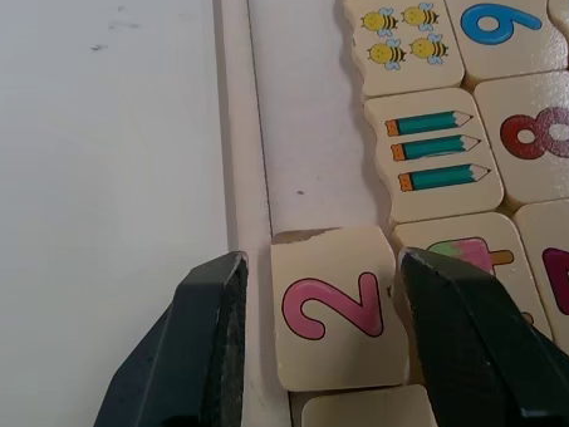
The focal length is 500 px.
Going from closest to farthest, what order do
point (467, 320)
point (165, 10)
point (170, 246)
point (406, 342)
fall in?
point (467, 320) < point (406, 342) < point (170, 246) < point (165, 10)

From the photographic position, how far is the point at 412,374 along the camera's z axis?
0.106 metres

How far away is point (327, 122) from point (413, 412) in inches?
2.98

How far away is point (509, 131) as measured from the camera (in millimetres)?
125

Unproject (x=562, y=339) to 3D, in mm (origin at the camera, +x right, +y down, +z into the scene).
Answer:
(59, 27, 105)

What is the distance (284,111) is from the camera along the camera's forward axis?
0.139m

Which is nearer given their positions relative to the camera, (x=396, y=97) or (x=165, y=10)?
(x=396, y=97)

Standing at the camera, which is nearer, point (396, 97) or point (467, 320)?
point (467, 320)

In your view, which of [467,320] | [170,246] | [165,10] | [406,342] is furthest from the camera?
[165,10]

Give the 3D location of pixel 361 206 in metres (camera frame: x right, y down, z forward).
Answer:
(0.019, -0.002, 0.125)

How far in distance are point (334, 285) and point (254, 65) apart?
0.071m

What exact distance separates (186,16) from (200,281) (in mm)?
108

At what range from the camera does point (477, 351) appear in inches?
2.64

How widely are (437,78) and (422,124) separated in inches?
0.61

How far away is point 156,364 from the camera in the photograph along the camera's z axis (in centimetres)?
6.6

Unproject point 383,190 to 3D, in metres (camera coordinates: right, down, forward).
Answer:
(0.025, -0.006, 0.125)

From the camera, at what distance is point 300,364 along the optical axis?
10.9cm

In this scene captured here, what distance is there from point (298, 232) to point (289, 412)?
0.042m

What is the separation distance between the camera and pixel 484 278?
78 mm

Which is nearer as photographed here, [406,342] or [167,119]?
[406,342]

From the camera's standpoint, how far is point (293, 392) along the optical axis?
110 millimetres

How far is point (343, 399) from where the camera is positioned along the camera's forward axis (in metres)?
0.105

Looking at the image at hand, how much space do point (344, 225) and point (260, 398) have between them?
1.79 inches
